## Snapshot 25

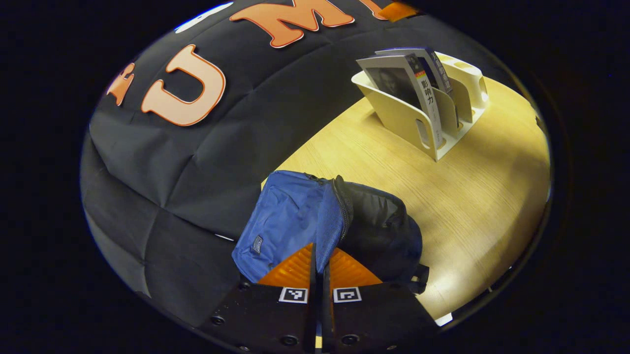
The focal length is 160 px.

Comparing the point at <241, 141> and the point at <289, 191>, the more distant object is the point at <241, 141>.
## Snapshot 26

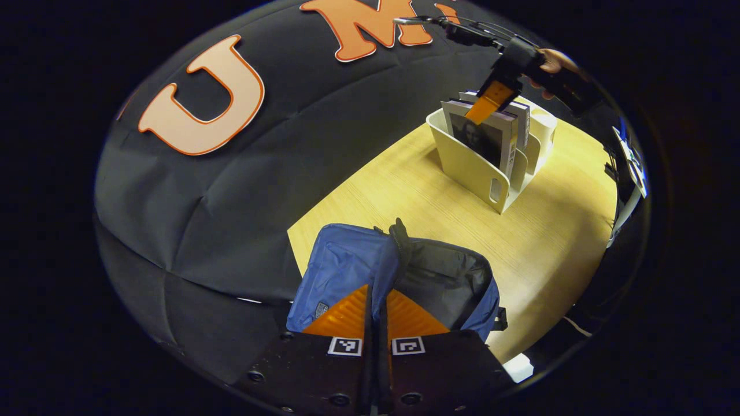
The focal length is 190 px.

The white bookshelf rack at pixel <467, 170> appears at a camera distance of 14.0 inches.
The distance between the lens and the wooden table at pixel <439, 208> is 16.9 inches.
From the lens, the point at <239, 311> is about 15.6 inches away.
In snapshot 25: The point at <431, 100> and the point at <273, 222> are 16.6 inches apart.
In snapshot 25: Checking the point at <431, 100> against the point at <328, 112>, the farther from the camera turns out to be the point at <328, 112>.
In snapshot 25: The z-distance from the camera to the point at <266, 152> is 23.5 inches.
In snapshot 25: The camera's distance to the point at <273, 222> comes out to 13.1 inches.
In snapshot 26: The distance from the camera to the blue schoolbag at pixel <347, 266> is 13.3 inches.
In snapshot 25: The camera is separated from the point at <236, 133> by 19.4 inches.
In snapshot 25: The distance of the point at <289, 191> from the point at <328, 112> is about 15.4 inches.
